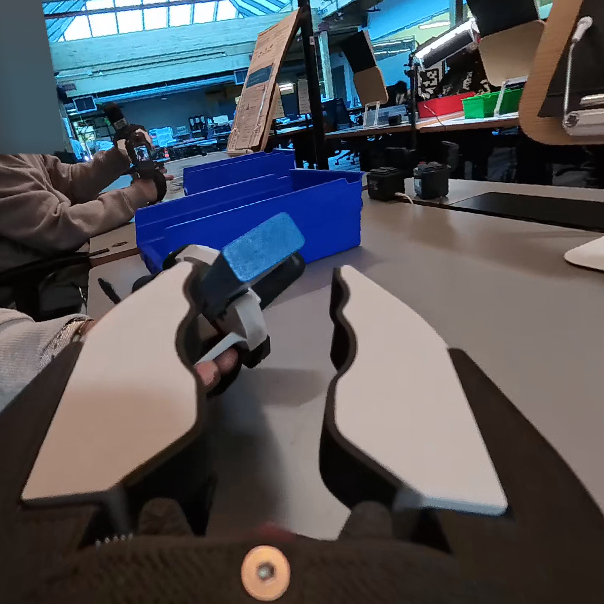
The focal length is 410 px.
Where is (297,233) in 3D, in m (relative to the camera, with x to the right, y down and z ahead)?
(-0.002, -0.026, 0.153)

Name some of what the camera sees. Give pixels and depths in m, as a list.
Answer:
- block [263, 244]: 0.145 m
- grey table [519, 384]: 0.287 m

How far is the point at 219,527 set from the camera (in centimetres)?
21.8

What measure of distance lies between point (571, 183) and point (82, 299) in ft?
8.171

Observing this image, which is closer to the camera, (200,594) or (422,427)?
(200,594)

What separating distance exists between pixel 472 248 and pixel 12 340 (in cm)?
49.4

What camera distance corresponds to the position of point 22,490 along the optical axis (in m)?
0.060

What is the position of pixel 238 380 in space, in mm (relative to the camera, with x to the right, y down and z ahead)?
(-53, 64, 337)

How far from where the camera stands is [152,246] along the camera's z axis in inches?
24.73

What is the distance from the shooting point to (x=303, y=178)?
0.690 metres

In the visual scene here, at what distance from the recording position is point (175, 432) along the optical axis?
71 mm

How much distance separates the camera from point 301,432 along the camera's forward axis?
0.896 feet

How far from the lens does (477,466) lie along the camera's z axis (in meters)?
0.071

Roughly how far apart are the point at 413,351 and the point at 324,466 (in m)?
0.033

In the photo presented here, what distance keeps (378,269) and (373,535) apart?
1.512ft

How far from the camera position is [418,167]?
31.46 inches
